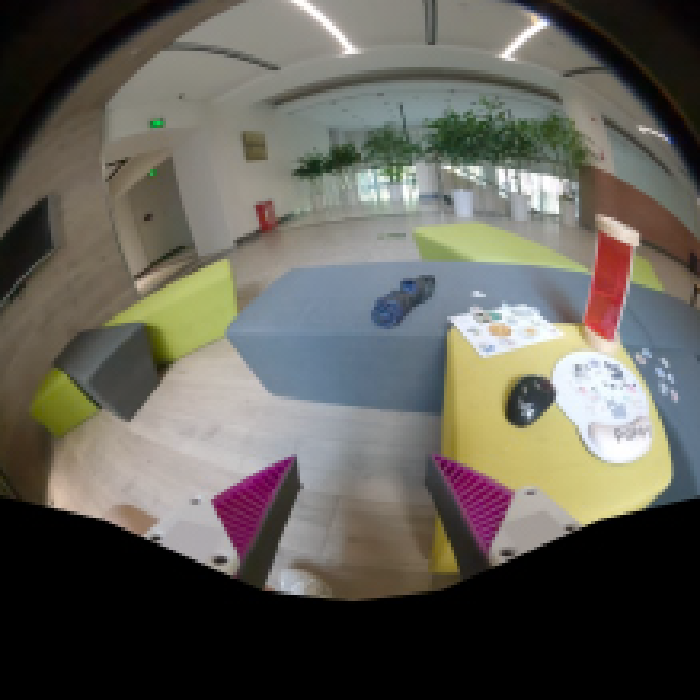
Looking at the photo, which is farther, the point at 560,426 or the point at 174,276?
the point at 174,276

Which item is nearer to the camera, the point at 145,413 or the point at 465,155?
the point at 145,413

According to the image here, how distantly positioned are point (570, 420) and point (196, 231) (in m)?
5.496

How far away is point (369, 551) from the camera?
0.559 metres

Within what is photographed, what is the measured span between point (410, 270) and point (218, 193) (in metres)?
4.384

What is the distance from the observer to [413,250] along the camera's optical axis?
2.376 meters

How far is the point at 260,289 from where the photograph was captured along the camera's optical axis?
222.5 cm

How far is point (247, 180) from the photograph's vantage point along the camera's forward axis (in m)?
4.266

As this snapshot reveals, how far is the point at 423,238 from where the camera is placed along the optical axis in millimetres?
1317

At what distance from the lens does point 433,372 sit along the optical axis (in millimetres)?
710

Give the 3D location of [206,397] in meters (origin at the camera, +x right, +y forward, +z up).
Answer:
(-0.652, 1.138, -0.218)

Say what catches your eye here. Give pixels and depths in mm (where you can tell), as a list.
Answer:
- red upright board (608, 279)
- white round mat (599, 394)
- yellow table (522, 439): 297 mm
- mouse (532, 401): 308 mm
- grey carpet (330, 337): 707 mm

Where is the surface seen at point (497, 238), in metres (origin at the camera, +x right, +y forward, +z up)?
(0.710, 1.139, 0.540)

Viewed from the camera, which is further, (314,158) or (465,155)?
(314,158)

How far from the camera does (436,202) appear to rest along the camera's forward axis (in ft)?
15.348

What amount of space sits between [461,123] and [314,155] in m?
4.202

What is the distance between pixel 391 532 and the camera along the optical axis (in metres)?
0.594

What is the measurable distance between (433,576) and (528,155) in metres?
4.593
